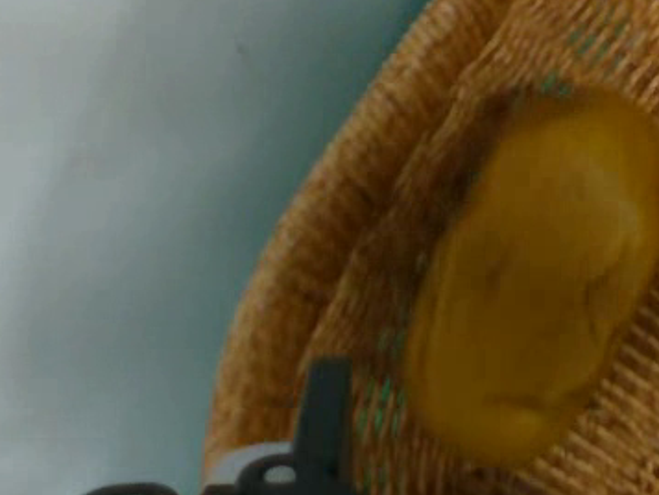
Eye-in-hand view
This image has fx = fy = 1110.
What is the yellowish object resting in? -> A woven basket
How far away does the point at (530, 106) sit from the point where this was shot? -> ~10.1in
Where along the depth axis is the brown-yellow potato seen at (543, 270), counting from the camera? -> ~9.6in
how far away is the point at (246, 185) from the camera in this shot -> ~13.2in
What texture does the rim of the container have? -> It has a woven, rope-like texture.
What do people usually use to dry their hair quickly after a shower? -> A hair dryer
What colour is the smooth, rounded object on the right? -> Dark yellow or mustard
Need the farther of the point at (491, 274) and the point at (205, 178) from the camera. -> the point at (205, 178)
